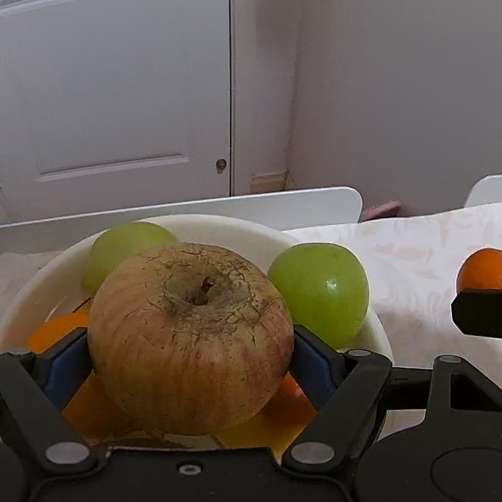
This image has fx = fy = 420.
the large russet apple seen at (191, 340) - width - 6.5 centimeters
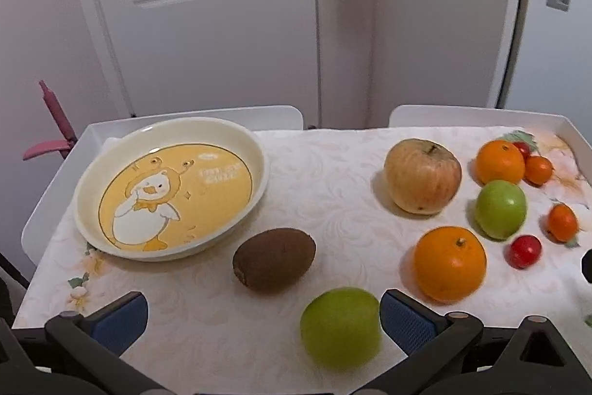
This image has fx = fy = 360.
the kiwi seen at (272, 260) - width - 4.7 centimeters
